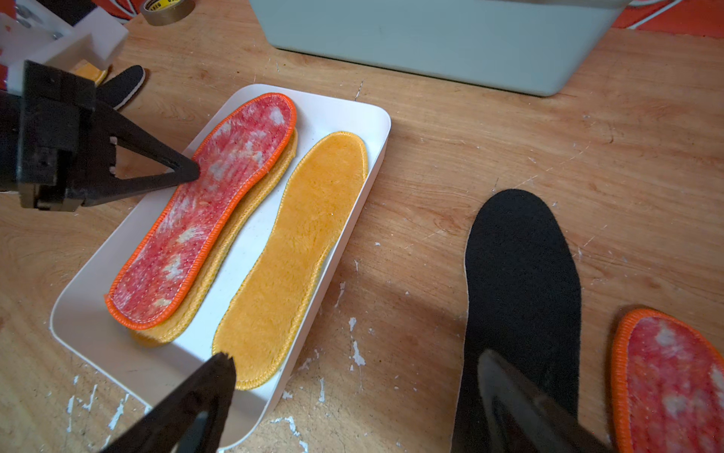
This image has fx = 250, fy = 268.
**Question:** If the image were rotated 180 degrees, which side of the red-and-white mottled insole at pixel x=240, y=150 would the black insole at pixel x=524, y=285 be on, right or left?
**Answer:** left

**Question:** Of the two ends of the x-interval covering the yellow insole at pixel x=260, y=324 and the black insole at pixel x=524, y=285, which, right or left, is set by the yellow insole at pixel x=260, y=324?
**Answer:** left

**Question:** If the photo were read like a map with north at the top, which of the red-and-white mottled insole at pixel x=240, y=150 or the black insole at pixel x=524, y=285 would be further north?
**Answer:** the red-and-white mottled insole

